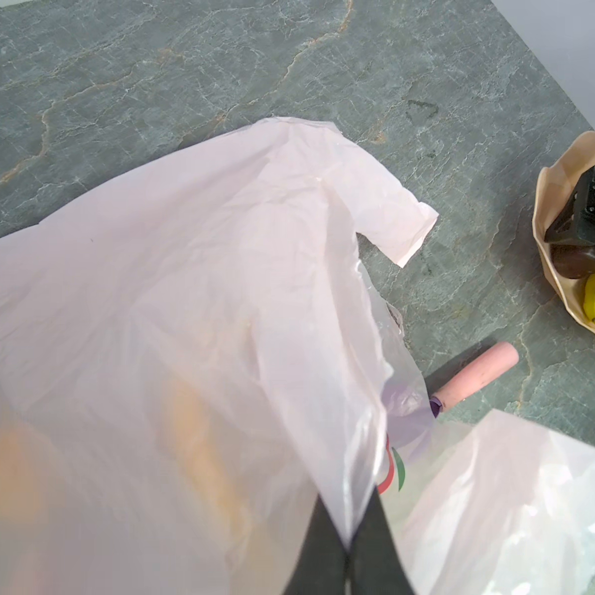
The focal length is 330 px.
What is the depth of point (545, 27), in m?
0.49
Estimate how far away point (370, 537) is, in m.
0.07
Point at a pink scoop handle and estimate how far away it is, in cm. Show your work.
Location: (501, 356)
Opposite edges: (439, 401), (514, 348)
Size in pixels = √((514 - 439)² + (401 - 348)²) = 92 px
Real size ≈ 9.2 cm
Depth = focal length · real size / size in pixels = 330 · 9.2 / 92 = 33.0 cm
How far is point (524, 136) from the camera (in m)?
0.45
